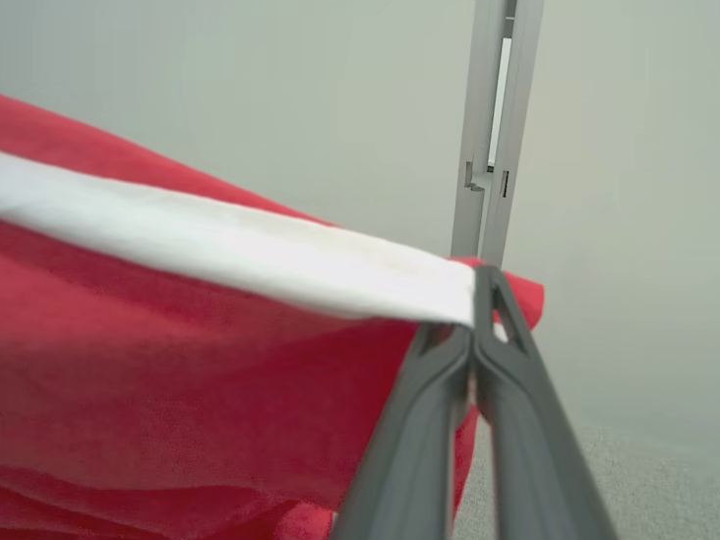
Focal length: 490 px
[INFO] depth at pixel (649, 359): 577 mm
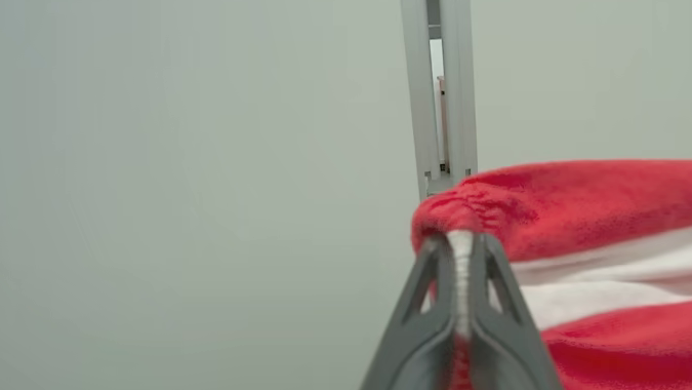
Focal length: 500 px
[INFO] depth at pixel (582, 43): 617 mm
